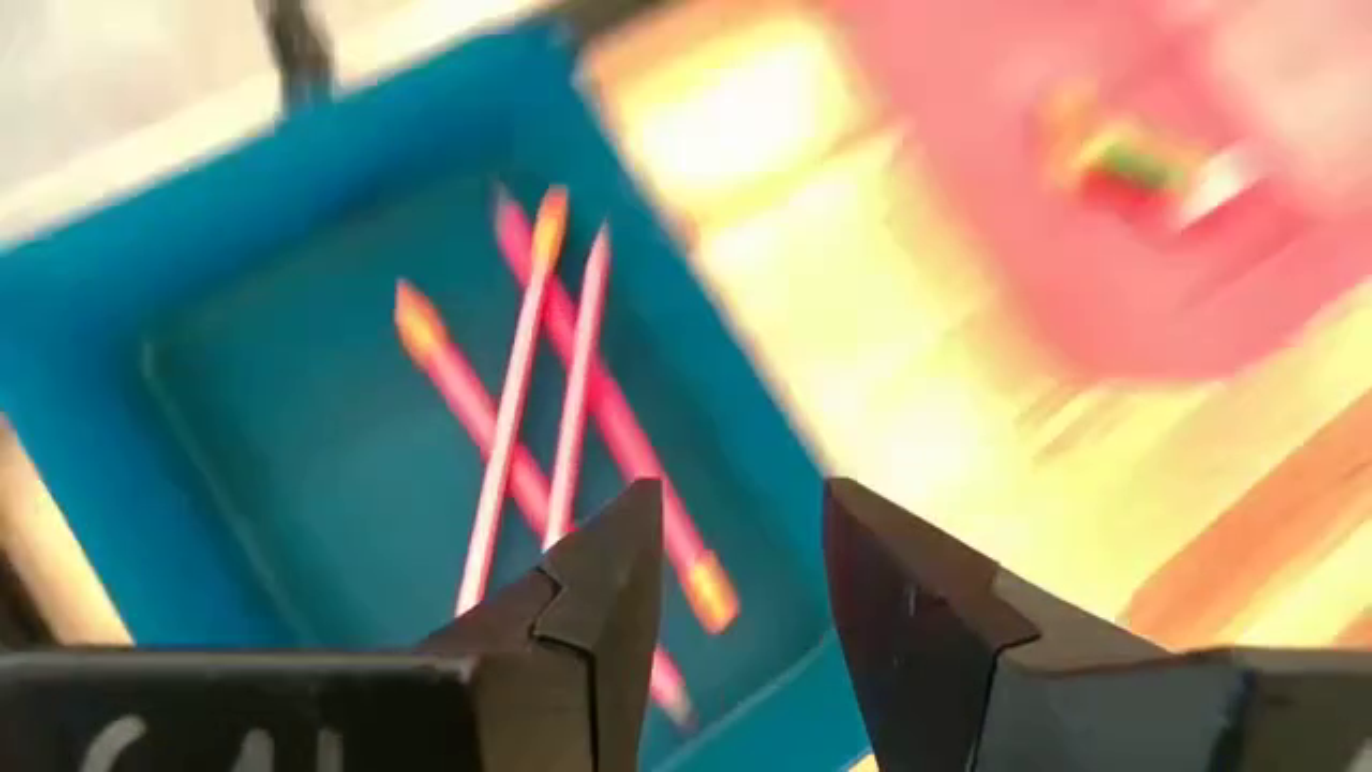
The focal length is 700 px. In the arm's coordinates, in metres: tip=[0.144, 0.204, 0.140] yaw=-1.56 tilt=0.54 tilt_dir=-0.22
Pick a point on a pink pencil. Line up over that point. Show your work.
Pink pencil: pixel (702, 577)
Spot straight below the gripper: (664, 514)
Error right in the picture: about 0.014 m
Error up in the picture: about -0.023 m
Picture right, in the arm's axes = (cos(yaw), sin(yaw)) = (cos(-1.56), sin(-1.56)) = (0.011, -1.000)
Picture up, in the arm's axes = (-sin(yaw), cos(yaw)) = (1.000, 0.011)
Move = error right * picture right + error up * picture up = 0.014 * (0.011, -1.000) + (-0.023) * (1.000, 0.011) = (-0.023, -0.014) m
Goal = tip + move = (0.144, 0.204) + (-0.023, -0.014) = (0.121, 0.190) m
Length of the move = sqrt((-0.023)^2 + (-0.014)^2) = 0.027 m
Lined up to begin with (within 0.02 m)? 0.027 >= 0.02, so no
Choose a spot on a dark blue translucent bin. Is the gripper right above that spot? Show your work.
Dark blue translucent bin: pixel (254, 453)
Spot straight below the gripper: (664, 514)
Error right in the picture: about -0.147 m
Error up in the picture: about 0.023 m
Picture right, in the arm's axes = (cos(yaw), sin(yaw)) = (cos(-1.56), sin(-1.56)) = (0.011, -1.000)
Picture up, in the arm's axes = (-sin(yaw), cos(yaw)) = (1.000, 0.011)
Move = error right * picture right + error up * picture up = -0.147 * (0.011, -1.000) + 0.023 * (1.000, 0.011) = (0.021, 0.147) m
Goal = tip + move = (0.144, 0.204) + (0.021, 0.147) = (0.165, 0.351) m
Length of the move = sqrt(0.021^2 + 0.147^2) = 0.148 m
Lined up (within 0.02 m)? 0.148 >= 0.02, so no
